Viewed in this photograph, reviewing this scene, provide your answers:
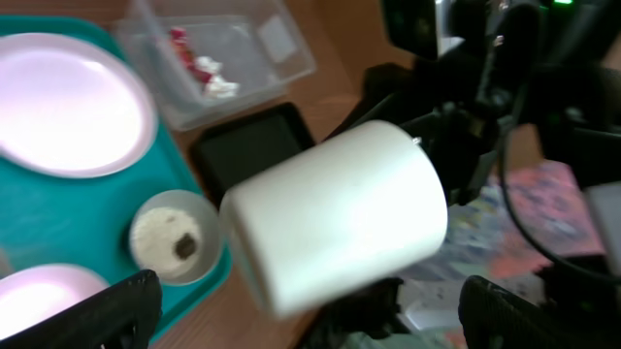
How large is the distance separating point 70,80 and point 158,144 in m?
0.129

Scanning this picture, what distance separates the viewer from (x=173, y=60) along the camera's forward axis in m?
0.408

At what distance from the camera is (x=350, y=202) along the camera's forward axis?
0.126m

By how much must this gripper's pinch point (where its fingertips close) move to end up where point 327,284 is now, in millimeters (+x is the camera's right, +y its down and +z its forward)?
(7, 10, 31)

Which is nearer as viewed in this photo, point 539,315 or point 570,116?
point 539,315

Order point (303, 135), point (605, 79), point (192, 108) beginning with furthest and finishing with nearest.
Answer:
point (303, 135) > point (192, 108) > point (605, 79)

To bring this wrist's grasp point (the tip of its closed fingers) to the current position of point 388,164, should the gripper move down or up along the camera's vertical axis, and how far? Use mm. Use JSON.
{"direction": "up", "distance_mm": 39}

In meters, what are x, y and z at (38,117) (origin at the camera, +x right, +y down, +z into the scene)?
(-0.315, -0.067, 0.360)

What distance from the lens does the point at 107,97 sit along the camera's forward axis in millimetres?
424

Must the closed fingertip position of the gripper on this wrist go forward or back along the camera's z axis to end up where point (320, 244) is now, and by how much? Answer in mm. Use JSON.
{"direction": "forward", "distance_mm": 26}

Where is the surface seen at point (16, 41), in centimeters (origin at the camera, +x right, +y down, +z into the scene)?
(-33.8, -15.4, 35.8)

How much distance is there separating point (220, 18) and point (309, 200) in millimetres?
618

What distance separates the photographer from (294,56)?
0.658 metres

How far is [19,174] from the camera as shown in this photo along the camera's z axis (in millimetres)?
337

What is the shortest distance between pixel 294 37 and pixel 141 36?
303 mm

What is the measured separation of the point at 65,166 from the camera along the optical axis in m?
0.364

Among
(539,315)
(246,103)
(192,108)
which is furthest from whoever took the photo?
(246,103)

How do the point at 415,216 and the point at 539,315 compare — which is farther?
the point at 415,216

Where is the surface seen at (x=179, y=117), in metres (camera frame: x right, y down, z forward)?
(-0.197, -0.087, 0.471)

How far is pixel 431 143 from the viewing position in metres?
0.182

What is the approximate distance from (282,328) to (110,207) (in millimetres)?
322

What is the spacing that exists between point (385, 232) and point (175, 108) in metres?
0.425

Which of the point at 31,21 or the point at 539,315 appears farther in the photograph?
the point at 31,21

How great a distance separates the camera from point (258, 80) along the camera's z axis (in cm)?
66.3

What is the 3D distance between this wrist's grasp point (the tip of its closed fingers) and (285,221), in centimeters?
3.2

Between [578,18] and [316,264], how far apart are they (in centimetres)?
22.1

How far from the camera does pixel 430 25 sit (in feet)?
0.522
